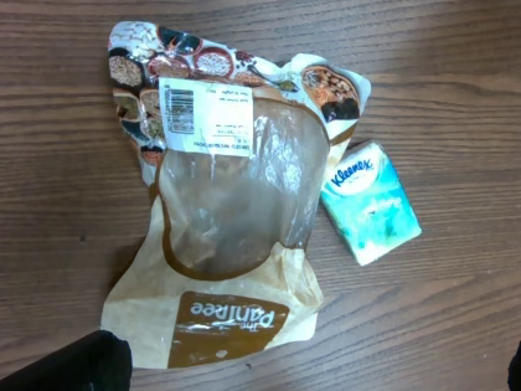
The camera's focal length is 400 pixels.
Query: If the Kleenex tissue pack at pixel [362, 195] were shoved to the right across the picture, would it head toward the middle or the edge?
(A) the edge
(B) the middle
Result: (A)
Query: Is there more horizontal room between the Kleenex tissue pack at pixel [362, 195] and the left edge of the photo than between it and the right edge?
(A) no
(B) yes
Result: (B)
